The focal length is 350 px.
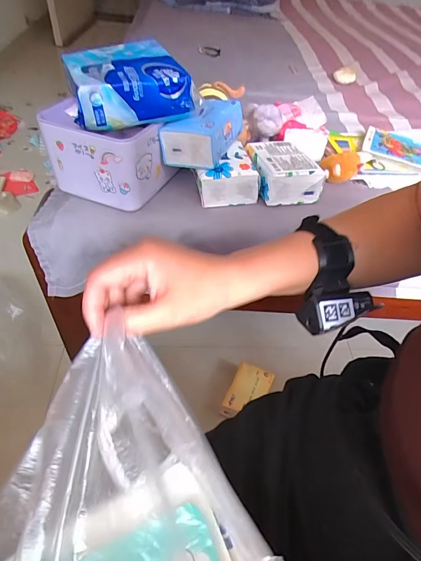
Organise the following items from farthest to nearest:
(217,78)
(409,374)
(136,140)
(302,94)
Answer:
(217,78) > (302,94) > (136,140) > (409,374)

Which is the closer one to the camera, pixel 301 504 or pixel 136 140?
pixel 301 504

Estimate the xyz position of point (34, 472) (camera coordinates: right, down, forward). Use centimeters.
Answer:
(-13.0, 14.2, 26.2)

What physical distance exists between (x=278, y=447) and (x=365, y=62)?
4.471 feet

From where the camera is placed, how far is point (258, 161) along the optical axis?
23.13 inches

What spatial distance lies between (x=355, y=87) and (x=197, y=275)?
100.7 cm

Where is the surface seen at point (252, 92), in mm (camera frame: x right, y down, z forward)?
(109, -493, 926)

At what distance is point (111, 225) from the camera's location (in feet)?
1.823

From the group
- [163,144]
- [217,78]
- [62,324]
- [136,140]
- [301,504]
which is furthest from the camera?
[217,78]

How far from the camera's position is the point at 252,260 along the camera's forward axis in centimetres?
31.9

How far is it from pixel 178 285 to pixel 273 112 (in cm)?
51.8

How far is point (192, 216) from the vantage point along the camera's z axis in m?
0.574

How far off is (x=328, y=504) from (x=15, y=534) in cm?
24.4

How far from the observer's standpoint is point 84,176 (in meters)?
0.538

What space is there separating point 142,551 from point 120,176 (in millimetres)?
440

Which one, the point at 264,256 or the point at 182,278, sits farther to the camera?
the point at 264,256

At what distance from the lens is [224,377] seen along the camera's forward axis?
942 millimetres

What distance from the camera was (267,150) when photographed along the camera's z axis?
60.2 centimetres

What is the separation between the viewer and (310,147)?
70.1 centimetres

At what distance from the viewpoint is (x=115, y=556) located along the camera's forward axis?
0.247 metres

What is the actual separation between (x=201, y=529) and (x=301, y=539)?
0.078 m

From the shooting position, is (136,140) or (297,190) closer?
(136,140)

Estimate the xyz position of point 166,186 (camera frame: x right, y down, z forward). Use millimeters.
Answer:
(-74, -158, 597)
